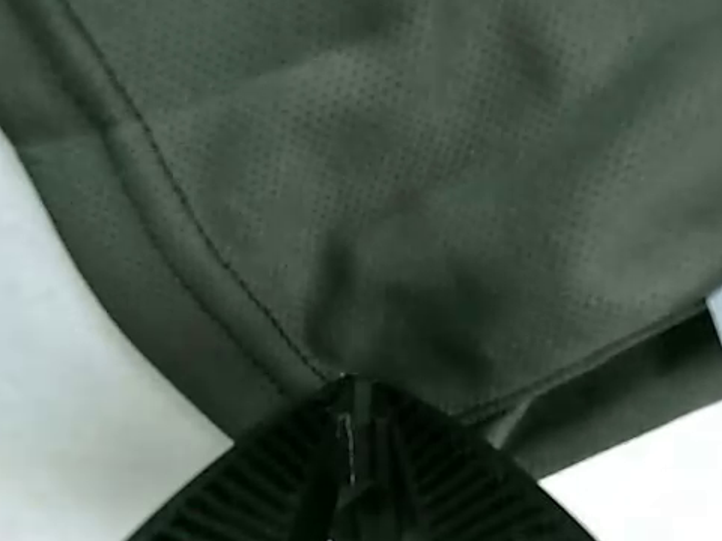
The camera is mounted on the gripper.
Input: Can you tell how far the surface at 212,448 is from the camera?
[A] 19 cm
[B] 13 cm
Output: B
Input: So is the surface at 579,233 further from the camera than 20 cm, would you say?
[A] No
[B] Yes
Output: A
Input: Estimate the distance between the camera and the surface at 360,155.
[A] 11 cm
[B] 6 cm
Output: A
Input: Let me check the distance from the surface at 528,289 to the surface at 212,448.
[A] 12 cm
[B] 4 cm
[C] 21 cm
[D] 6 cm
Output: D
Input: distance from camera to the surface at 348,114?
[A] 11 cm
[B] 3 cm
[C] 20 cm
[D] 6 cm
Output: A
